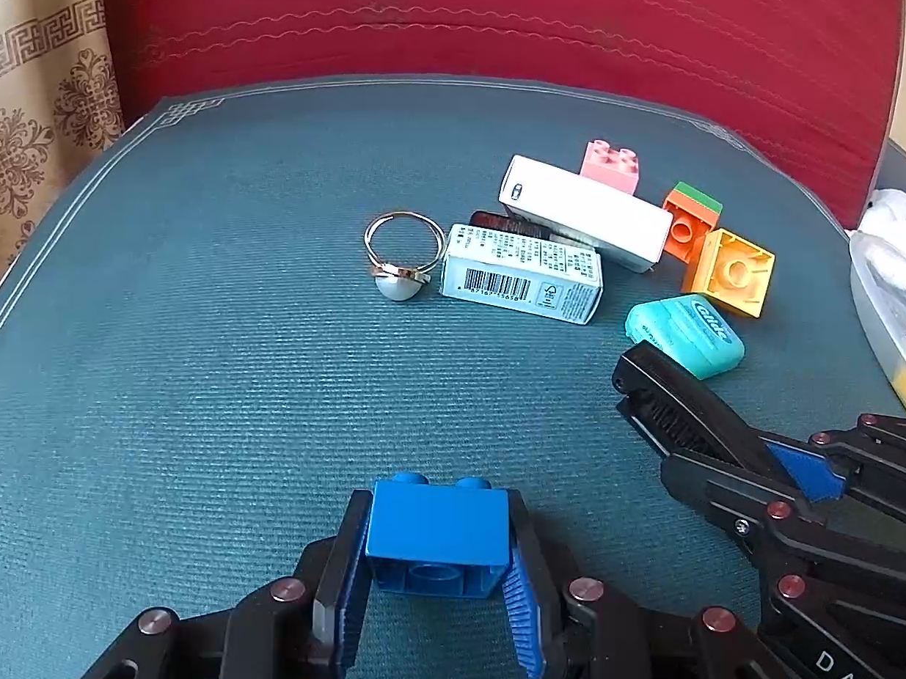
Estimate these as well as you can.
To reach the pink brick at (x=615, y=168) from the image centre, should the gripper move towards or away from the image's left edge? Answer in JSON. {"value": "away from"}
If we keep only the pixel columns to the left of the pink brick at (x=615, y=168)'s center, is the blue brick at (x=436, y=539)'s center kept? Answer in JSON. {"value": "yes"}
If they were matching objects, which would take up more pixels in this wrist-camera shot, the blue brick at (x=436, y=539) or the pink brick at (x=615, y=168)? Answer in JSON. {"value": "the blue brick"}
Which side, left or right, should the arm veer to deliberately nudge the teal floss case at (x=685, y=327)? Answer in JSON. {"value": "right"}
